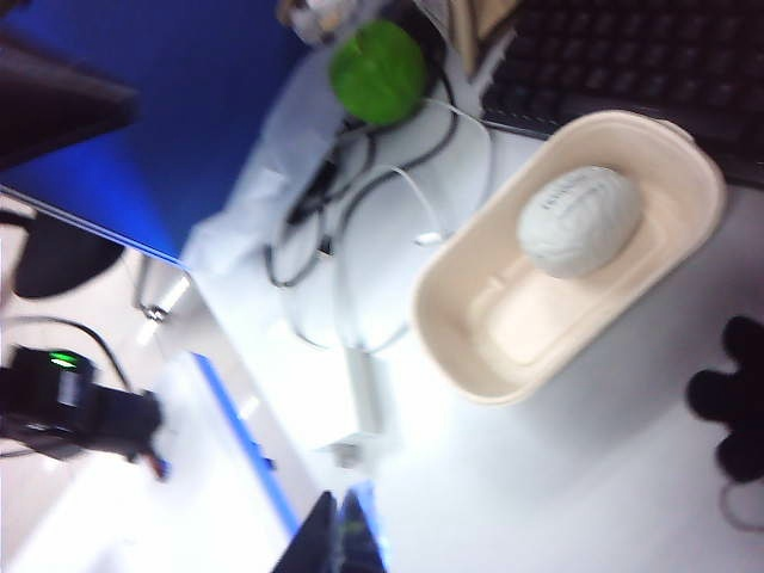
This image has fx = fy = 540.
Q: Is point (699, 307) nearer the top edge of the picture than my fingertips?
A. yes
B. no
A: A
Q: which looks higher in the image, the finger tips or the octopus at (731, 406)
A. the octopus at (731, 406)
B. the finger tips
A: A
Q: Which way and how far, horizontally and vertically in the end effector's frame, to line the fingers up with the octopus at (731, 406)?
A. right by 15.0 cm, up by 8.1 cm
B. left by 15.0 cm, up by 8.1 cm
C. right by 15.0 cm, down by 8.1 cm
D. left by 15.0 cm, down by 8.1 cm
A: C
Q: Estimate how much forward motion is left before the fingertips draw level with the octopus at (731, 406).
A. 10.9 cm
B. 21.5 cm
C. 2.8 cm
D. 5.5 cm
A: A
